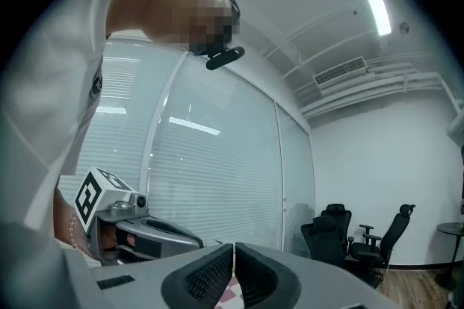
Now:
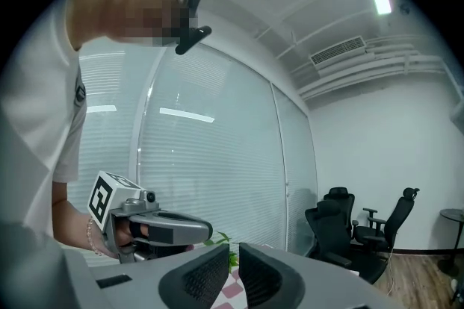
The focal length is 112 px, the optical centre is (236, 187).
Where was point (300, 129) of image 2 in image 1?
[301, 146]
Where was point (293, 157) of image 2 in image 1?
[292, 173]
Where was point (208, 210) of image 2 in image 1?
[208, 218]
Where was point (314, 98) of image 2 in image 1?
[315, 117]
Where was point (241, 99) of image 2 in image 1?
[247, 116]
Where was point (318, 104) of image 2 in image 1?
[320, 123]
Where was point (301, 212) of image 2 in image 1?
[297, 227]
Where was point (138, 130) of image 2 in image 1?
[149, 137]
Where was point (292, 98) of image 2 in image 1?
[294, 116]
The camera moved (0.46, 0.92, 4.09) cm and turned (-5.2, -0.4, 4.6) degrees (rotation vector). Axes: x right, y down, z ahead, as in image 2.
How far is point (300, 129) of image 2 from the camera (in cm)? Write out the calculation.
Match in image 1: (301, 146)
Lens distortion: too large to triangulate
Depth ≈ 139.0 cm
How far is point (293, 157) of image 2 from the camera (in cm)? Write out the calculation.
Match in image 1: (292, 173)
Lens distortion: small
With the camera's turn undone = (292, 173) rotated by (5.2, 0.4, -4.6) degrees = (292, 158)
Disparity in x = 292 - 293 = -1 px, too small to triangulate
Depth ≈ 115.1 cm
